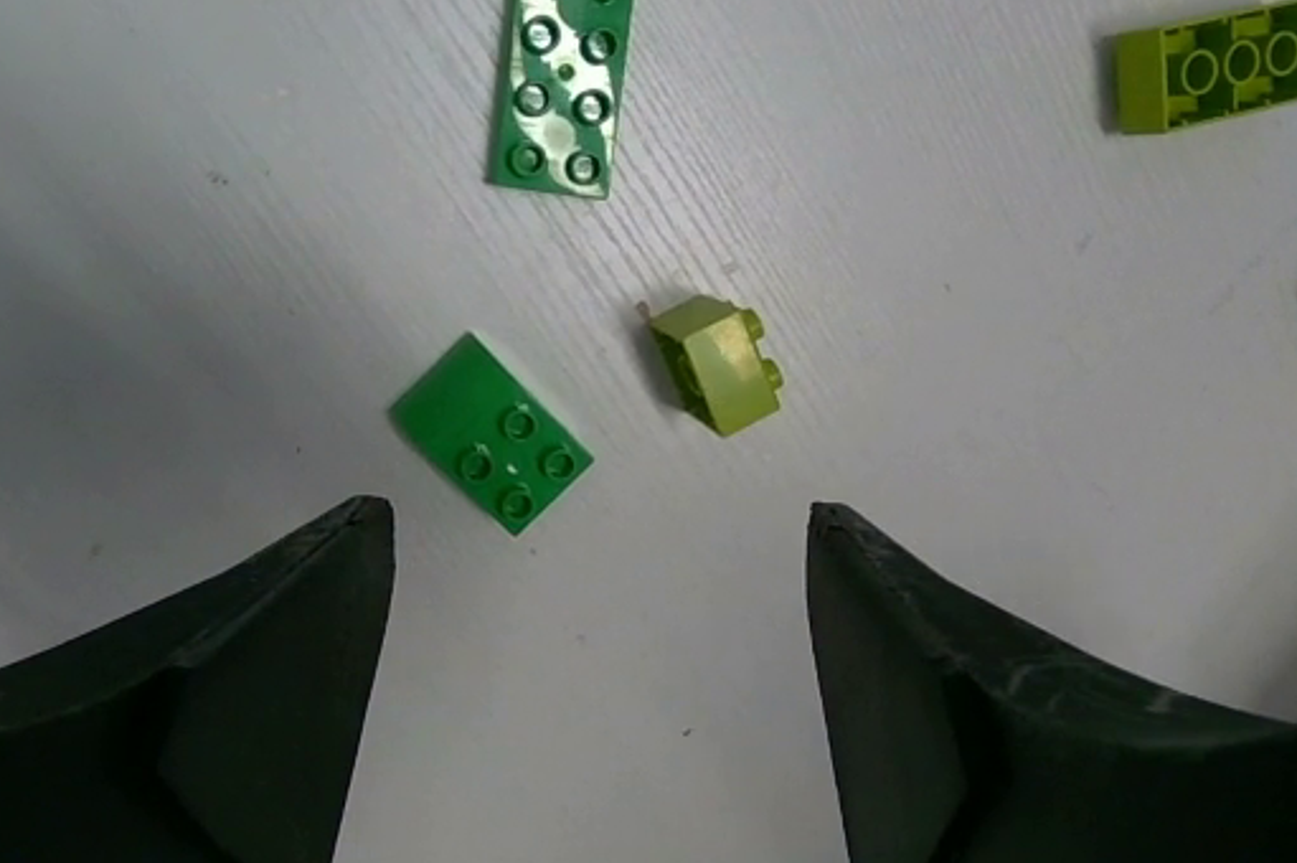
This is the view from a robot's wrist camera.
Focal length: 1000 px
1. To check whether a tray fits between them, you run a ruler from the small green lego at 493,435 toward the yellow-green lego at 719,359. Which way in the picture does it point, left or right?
Right.
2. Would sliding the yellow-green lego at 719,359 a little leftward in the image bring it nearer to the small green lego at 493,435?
Yes.
